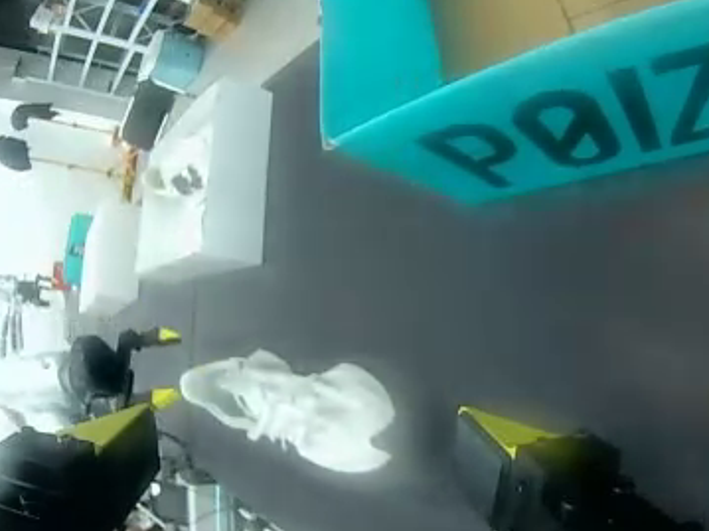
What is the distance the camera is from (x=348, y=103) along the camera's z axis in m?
0.269

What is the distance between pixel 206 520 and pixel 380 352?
2035 mm

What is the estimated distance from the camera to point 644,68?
138mm

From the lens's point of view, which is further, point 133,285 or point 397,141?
point 133,285

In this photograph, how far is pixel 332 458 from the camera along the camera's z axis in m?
0.347

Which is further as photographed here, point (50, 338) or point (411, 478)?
point (50, 338)

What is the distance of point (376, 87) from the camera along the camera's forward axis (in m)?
0.293

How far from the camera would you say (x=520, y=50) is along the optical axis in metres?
0.307

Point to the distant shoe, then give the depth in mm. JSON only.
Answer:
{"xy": [285, 409], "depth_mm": 367}

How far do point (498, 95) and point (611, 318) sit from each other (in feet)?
0.572

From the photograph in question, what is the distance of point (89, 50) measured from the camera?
3366 millimetres

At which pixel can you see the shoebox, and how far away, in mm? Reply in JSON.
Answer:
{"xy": [603, 2], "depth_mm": 245}

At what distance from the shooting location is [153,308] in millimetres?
983

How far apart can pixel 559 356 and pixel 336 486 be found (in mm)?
289

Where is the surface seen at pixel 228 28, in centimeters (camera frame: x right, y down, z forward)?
(-97.1, -191.2, 285.3)

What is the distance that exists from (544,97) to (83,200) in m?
4.966

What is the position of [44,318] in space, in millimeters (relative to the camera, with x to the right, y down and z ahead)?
(-3120, 555, 3360)

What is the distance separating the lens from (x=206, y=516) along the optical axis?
180.5 cm

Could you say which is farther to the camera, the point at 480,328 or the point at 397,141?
the point at 480,328
